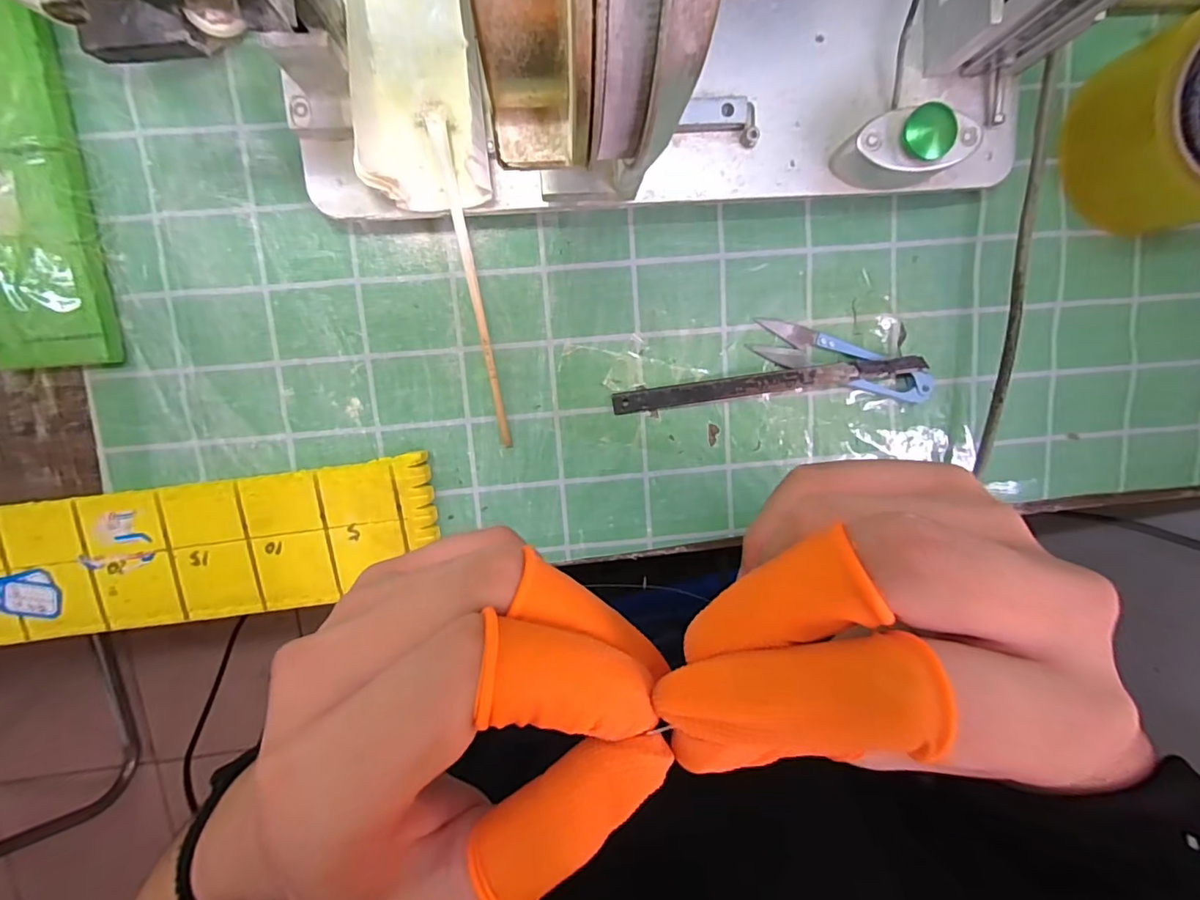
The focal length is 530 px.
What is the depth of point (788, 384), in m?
0.29
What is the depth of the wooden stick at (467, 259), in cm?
26.4
